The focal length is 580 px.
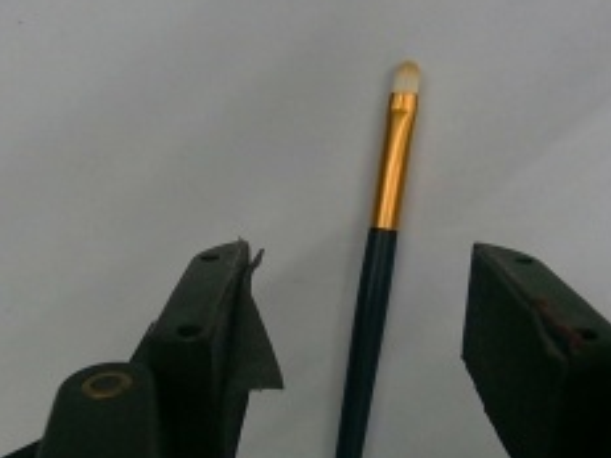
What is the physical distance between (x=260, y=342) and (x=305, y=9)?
99mm

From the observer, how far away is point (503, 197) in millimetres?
150

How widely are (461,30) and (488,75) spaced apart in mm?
14

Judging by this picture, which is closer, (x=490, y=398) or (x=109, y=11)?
(x=490, y=398)

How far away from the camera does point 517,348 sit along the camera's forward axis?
0.272ft

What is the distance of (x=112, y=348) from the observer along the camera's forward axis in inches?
6.29

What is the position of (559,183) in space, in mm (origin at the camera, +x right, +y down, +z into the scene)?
(66, -12, 149)

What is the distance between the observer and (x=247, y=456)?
0.153 meters

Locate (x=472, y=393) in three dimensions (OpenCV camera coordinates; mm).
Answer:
(43, 43, 147)

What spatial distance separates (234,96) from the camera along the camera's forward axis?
161mm

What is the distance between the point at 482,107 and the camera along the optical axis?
15.3cm

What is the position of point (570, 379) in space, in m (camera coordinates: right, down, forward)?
(0.033, 0.019, 0.070)

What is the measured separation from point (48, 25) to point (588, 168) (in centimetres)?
15.5

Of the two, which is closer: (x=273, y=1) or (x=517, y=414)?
(x=517, y=414)

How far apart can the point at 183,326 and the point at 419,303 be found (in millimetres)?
89

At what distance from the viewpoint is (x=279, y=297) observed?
0.155 m

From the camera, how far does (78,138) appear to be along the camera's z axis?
0.544ft

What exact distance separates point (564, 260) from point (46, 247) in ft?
0.466

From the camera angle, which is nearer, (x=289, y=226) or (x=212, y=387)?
(x=212, y=387)

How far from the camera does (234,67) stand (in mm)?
161

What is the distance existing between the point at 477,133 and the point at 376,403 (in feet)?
0.249
